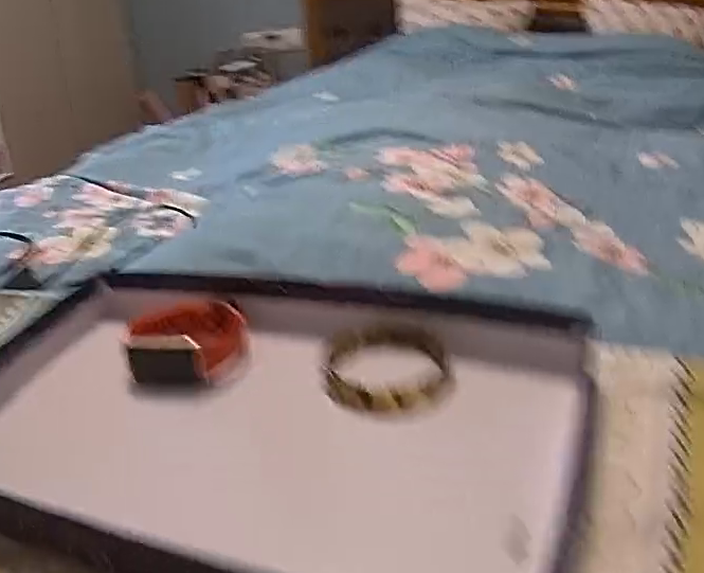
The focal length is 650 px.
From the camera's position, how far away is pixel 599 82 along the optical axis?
5.185 feet

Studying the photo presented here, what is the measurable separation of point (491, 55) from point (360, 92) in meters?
0.478

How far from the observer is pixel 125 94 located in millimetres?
2837

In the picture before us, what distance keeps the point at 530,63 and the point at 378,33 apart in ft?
2.310

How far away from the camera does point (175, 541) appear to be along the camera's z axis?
0.223m

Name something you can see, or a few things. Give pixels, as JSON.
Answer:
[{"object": "orange watch", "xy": [188, 340]}, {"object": "gold bangle", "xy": [386, 369]}]

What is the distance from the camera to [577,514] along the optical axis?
0.218 m

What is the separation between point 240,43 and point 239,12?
14.4cm

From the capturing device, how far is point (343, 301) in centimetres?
34.1

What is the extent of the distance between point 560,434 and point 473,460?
4.3 centimetres

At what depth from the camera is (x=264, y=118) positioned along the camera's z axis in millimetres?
1339

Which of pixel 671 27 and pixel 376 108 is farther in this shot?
pixel 671 27

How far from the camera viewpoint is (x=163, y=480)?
255 millimetres

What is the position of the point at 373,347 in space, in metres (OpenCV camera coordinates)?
(0.011, 0.031, 0.333)

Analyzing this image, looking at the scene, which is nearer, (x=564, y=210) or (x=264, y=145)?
(x=564, y=210)

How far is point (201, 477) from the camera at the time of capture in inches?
10.04

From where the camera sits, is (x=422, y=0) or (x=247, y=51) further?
(x=247, y=51)

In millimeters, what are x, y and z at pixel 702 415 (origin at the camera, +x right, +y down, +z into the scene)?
(160, 48, 263)
